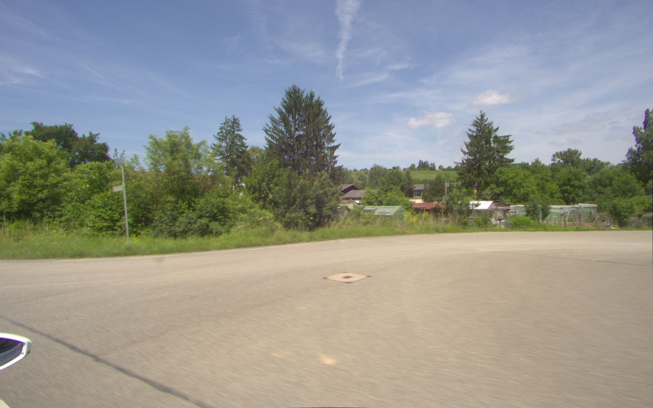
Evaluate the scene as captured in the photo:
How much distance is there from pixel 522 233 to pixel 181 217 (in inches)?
752

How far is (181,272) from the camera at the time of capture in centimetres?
784

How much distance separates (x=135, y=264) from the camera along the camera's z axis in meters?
9.01

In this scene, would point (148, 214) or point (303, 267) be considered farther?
point (148, 214)

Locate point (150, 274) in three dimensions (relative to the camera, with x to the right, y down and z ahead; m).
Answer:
(-4.00, 1.40, 7.58)

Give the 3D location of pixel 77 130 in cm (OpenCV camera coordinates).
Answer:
(-4212, -1297, 5631)

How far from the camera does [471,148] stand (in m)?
62.9

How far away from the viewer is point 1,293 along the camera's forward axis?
5945mm

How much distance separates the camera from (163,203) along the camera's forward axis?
1610cm

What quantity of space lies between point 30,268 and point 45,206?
14.2m

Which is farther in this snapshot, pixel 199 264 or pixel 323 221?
pixel 323 221

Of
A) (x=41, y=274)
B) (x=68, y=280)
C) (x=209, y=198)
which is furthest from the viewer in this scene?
(x=209, y=198)

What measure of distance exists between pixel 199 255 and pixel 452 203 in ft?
68.0

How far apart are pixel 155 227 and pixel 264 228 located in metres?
6.84

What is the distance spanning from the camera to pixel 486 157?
66.4 metres

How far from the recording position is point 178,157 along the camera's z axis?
55.0 feet

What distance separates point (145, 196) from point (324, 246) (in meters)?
11.5

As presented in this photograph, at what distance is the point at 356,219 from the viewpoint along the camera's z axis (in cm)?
1726

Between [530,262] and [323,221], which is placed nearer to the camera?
[530,262]

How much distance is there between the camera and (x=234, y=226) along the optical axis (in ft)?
50.2

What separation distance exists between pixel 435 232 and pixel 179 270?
50.1 ft

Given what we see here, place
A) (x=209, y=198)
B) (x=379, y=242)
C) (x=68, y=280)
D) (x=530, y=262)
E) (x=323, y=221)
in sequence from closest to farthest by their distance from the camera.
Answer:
(x=68, y=280)
(x=530, y=262)
(x=379, y=242)
(x=209, y=198)
(x=323, y=221)

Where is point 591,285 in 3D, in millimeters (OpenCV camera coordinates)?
(5021, 1367, 6343)
